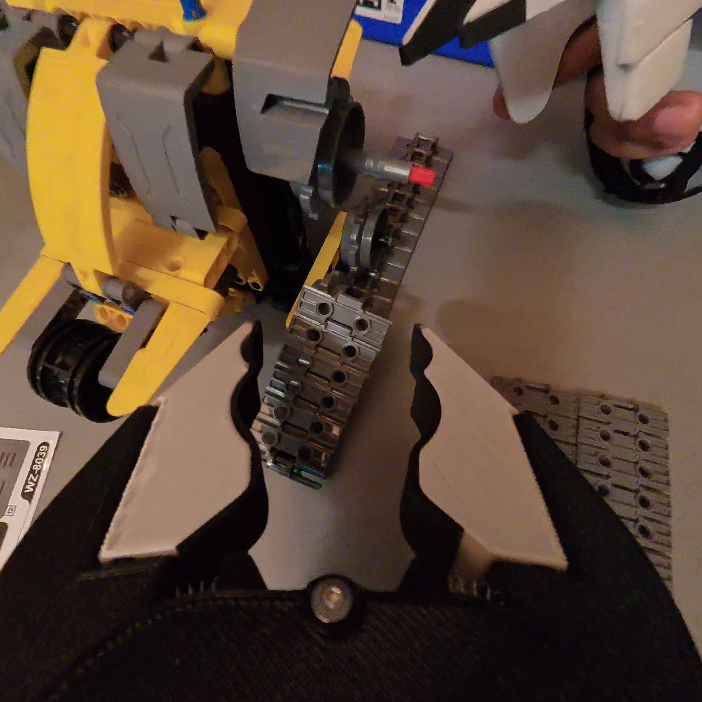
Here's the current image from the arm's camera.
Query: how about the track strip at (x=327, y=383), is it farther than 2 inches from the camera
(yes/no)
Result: yes
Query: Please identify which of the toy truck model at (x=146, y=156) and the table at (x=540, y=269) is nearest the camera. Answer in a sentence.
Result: Depth-wise, of the toy truck model at (x=146, y=156) and the table at (x=540, y=269), the nearer is the toy truck model.
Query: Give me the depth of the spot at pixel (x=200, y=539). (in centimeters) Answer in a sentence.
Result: The camera is separated from the spot at pixel (x=200, y=539) by 6.1 centimeters.
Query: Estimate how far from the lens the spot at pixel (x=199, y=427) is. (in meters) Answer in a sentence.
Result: The distance between the lens and the spot at pixel (x=199, y=427) is 0.085 meters.
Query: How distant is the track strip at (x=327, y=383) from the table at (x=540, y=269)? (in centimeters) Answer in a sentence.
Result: The distance of the table at (x=540, y=269) from the track strip at (x=327, y=383) is about 14.3 centimeters.
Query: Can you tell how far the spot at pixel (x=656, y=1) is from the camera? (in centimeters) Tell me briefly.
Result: The spot at pixel (x=656, y=1) sits 10.7 centimeters from the camera.
